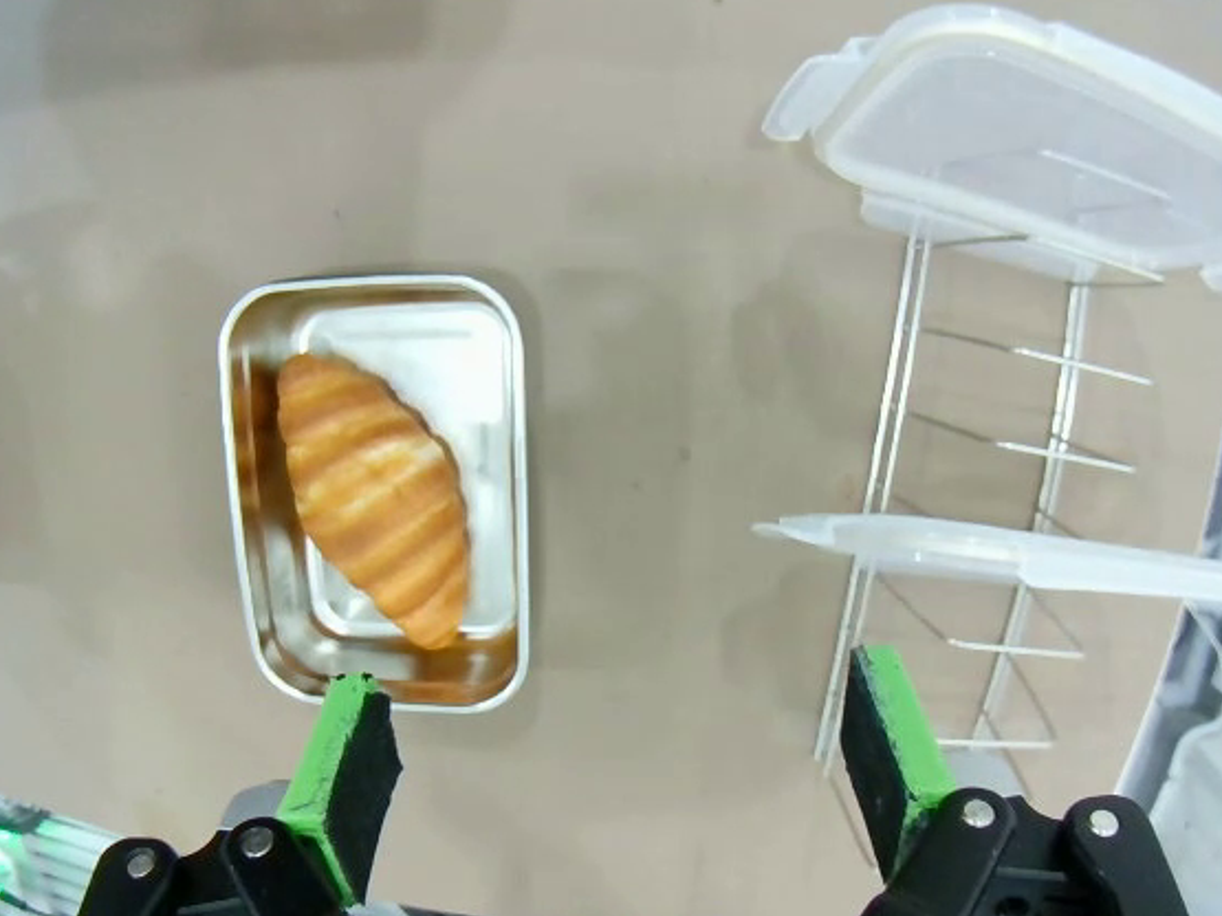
Operator: If the lid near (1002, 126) were pulled directly toward the golden croissant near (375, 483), would it move to the right or left in the image?
Robot: left
Operator: Would a coin placed midway between the golden croissant and the lid be on the right of the lid in the photo?
Robot: no
Operator: Does the lid fail to be farther from the camera than the golden croissant?
Robot: yes
Operator: Pulled directly away from the camera, would the golden croissant lead the way ahead of the lid?
Robot: yes
